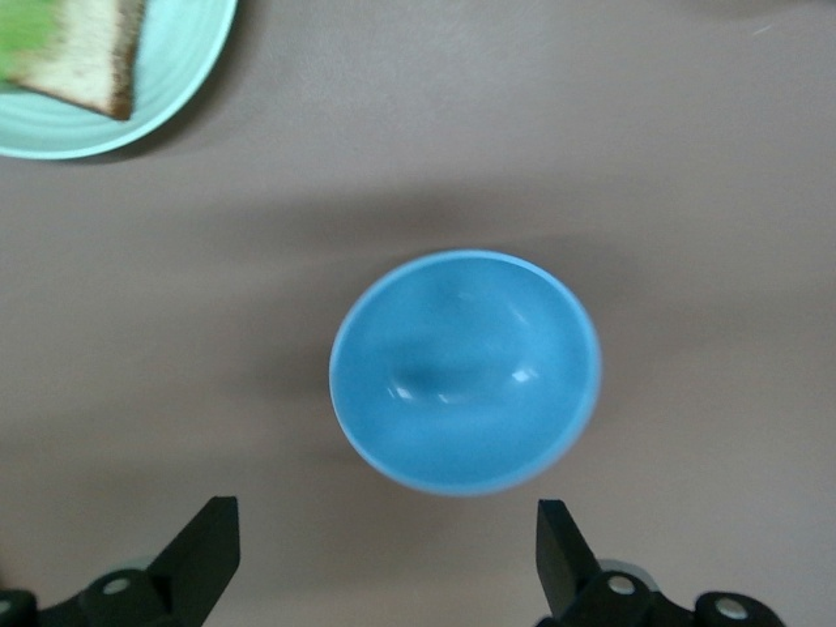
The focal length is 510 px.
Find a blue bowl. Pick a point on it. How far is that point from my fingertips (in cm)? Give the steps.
Where the fingertips would meet: pixel (390, 510), depth: about 16.4 cm
Blue bowl: pixel (465, 358), depth: about 29.1 cm
Ahead = object depth - fingertip depth = 29.1 - 16.4 = 12.7 cm
Right of the fingertips: about 3.5 cm
Down from the fingertips: about -4.0 cm
Straight-line distance = sqrt(ahead^2 + right^2 + down^2) = sqrt(12.7^2 + 3.5^2 + (-4.0)^2) = 13.8 cm
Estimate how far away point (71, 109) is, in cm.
24.1
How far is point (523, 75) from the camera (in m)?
0.257
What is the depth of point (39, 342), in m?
0.291
